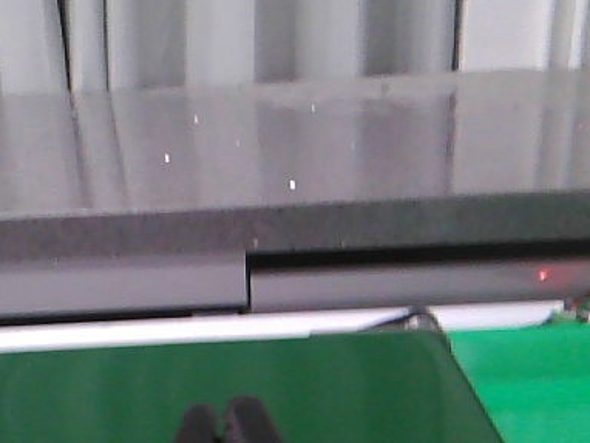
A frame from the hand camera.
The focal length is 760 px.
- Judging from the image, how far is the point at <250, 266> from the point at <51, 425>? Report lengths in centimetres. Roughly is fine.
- They're about 29 centimeters apart.
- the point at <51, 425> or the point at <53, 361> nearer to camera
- The point at <51, 425> sits closer.
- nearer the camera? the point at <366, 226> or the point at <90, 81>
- The point at <366, 226> is closest.
